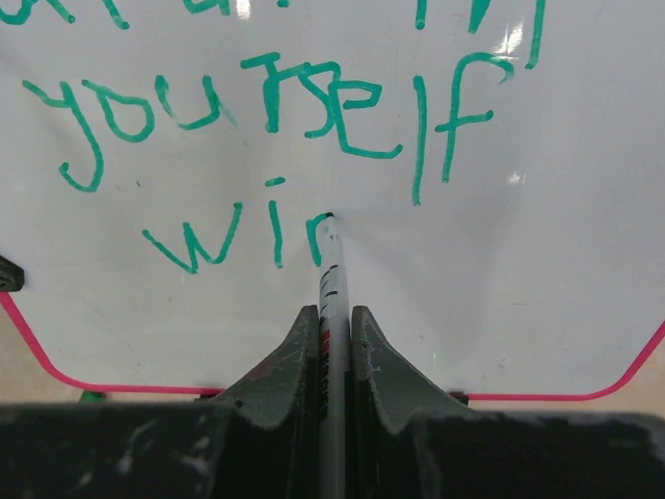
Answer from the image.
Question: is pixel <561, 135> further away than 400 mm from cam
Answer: nope

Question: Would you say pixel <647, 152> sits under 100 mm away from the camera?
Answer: nope

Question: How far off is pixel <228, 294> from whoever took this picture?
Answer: 225 mm

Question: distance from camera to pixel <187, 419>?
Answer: 33 mm

